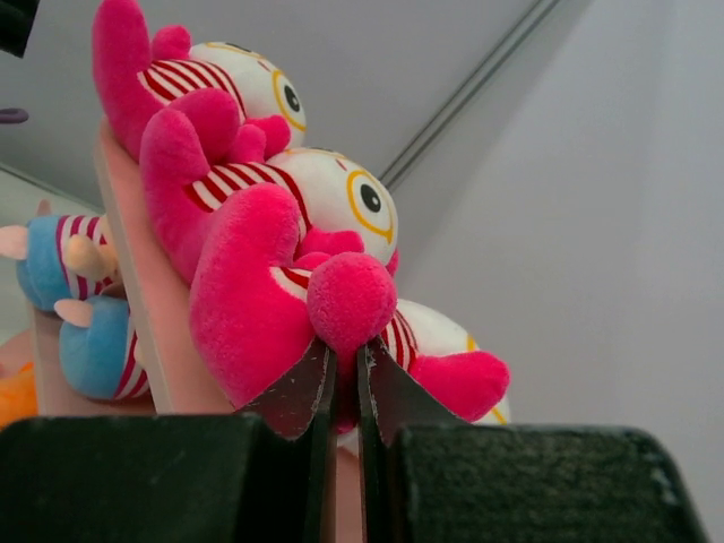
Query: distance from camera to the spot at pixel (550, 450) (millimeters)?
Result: Roughly 33 millimeters
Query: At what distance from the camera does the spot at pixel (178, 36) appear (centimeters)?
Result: Roughly 33.0 centimeters
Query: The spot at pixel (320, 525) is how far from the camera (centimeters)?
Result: Roughly 6.5 centimeters
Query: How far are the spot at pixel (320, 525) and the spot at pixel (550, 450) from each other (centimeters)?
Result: Roughly 4.4 centimeters
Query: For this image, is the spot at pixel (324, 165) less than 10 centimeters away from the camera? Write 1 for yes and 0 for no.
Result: 0
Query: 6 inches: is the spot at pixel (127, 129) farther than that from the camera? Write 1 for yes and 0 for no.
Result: 1
